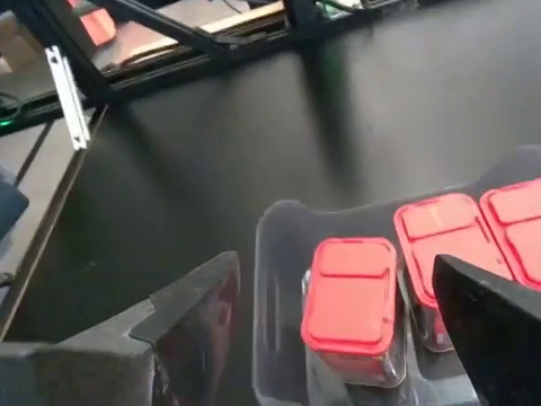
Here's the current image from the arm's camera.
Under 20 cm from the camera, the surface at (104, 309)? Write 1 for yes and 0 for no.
0
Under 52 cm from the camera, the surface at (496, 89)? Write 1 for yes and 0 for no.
1
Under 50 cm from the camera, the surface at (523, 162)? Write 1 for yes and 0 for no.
1
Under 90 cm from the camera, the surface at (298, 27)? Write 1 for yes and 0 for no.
1
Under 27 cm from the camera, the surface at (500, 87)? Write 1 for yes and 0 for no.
0
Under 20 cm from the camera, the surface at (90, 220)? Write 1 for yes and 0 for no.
0
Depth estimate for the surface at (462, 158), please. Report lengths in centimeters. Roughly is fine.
About 34 cm.
